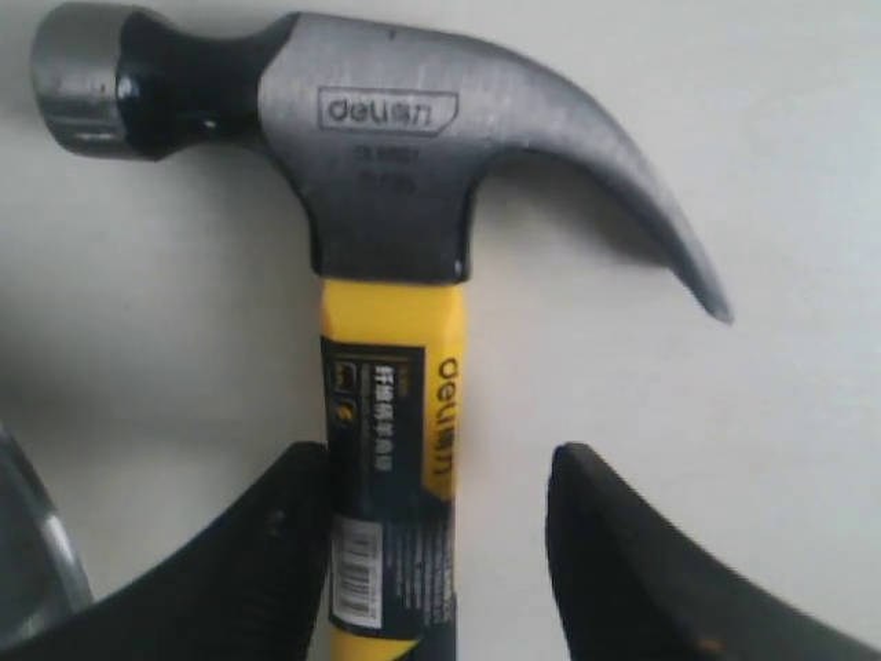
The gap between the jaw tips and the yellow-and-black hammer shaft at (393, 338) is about 3.1 centimeters.
